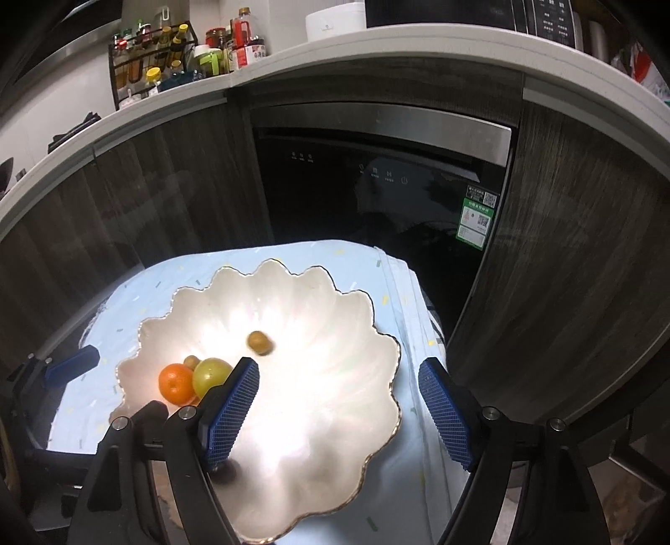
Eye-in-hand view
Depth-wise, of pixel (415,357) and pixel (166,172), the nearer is pixel (415,357).
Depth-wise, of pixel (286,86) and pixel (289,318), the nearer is pixel (289,318).
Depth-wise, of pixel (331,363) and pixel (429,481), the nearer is pixel (429,481).
